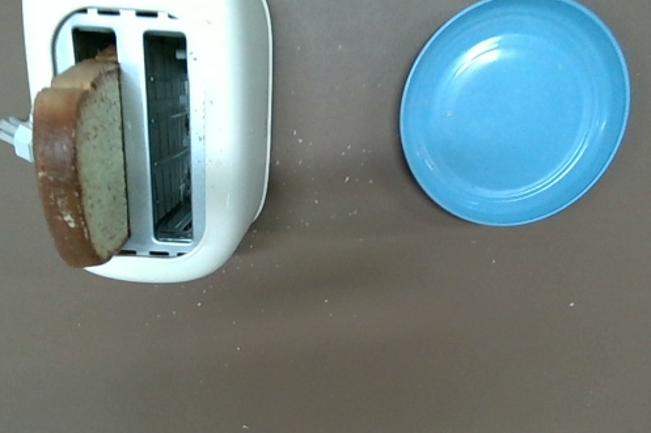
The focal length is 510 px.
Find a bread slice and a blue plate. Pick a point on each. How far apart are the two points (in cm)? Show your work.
Bread slice: at (77, 113), depth ≈ 24.3 cm
Blue plate: at (514, 114), depth ≈ 45.8 cm
Gap in the image plane ≈ 29.7 cm
Depth gap = 45.8 - 24.3 = 21.5 cm
Total distance = √(gap in the image plane² + depth gap²) = √(29.7² + 21.5²) = 36.7 cm
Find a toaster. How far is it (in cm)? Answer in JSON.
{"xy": [185, 18], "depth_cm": 29.1}
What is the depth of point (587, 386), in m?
0.560
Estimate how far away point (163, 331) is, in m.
0.538
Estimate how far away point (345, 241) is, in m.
0.505
